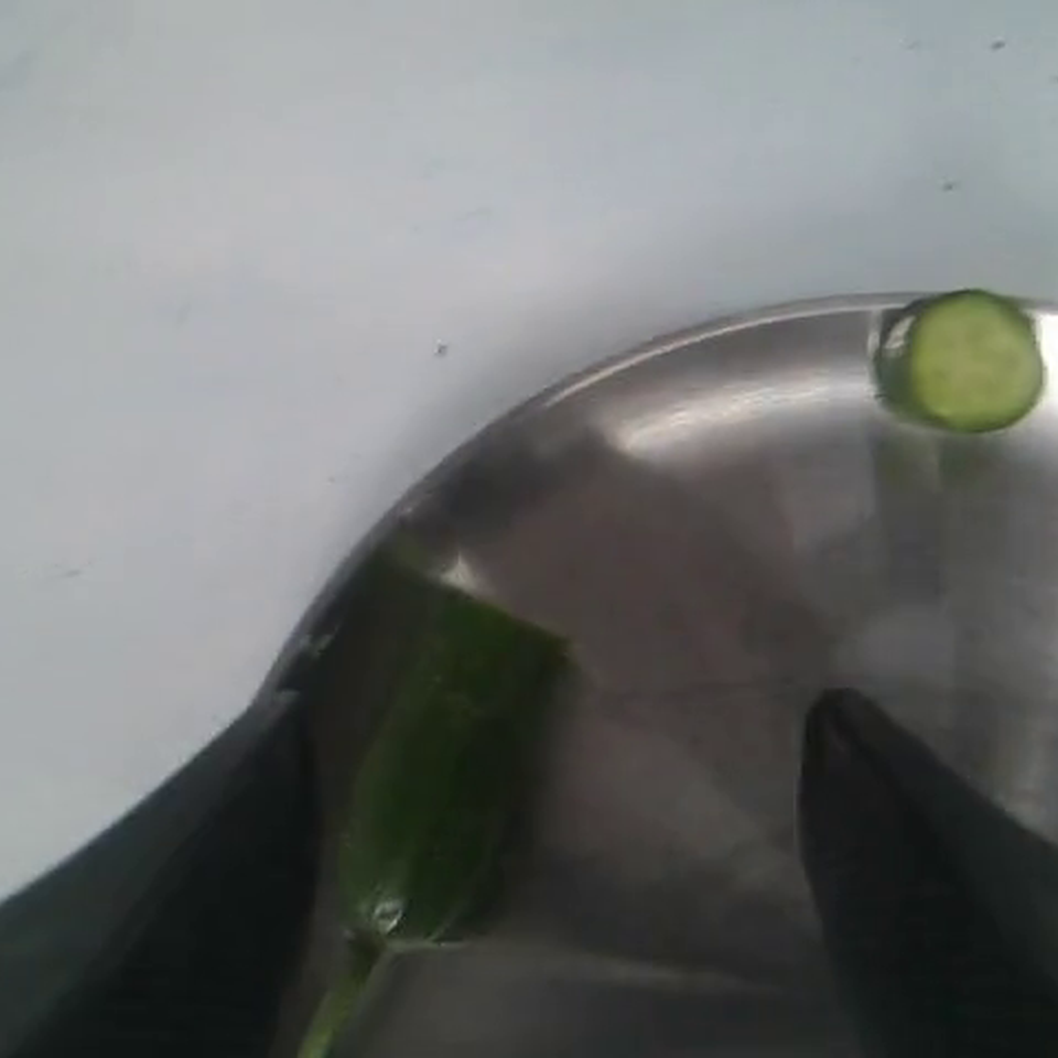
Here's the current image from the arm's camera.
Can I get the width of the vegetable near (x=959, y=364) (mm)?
32
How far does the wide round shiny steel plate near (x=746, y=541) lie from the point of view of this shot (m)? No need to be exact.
0.22
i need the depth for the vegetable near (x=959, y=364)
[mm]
204
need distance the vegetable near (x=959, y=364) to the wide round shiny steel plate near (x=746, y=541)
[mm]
53
